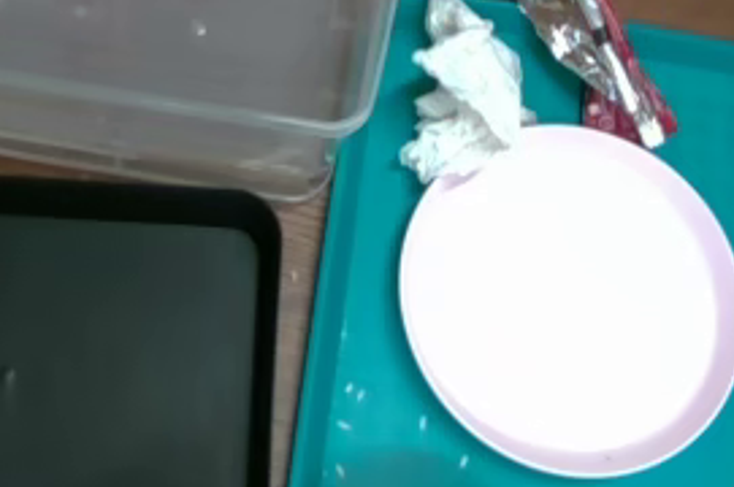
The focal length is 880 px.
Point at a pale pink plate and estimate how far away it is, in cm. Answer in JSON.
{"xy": [570, 277], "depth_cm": 48.1}
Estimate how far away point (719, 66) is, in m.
0.532
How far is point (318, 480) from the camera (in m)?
0.435
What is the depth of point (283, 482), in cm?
43.2
